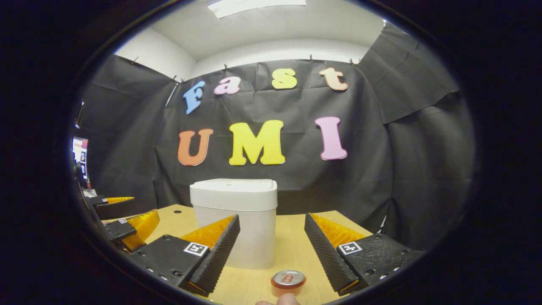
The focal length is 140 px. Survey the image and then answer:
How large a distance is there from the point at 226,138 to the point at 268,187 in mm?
704

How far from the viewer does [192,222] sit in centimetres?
55.8

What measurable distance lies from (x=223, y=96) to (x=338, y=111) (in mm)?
871

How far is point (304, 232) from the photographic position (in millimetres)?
520

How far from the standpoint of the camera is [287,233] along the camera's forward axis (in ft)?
1.72

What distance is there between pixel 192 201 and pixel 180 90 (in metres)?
1.43

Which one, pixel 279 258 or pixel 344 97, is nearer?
pixel 279 258

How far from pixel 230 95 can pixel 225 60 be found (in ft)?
3.88

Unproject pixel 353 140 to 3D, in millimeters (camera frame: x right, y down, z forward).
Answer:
(510, -120, 741)

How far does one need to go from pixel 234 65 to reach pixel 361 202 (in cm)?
170.7

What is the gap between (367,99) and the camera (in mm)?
729

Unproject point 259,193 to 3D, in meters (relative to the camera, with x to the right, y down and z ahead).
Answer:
(-0.027, 0.081, 0.255)

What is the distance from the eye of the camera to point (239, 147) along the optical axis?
2.808ft

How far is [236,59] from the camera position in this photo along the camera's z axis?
4.403 feet

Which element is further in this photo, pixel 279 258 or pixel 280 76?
pixel 280 76

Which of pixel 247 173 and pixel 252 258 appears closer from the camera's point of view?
pixel 252 258

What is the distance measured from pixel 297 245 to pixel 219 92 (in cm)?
125.0

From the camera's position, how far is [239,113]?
88.4cm

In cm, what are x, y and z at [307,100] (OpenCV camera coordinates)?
(23.5, -44.6, 83.8)

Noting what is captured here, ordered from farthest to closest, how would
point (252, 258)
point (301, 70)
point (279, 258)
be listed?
point (301, 70), point (279, 258), point (252, 258)

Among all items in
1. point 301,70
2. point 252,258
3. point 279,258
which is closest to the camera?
point 252,258

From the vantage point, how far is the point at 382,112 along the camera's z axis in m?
0.68

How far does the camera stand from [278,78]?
88.2cm
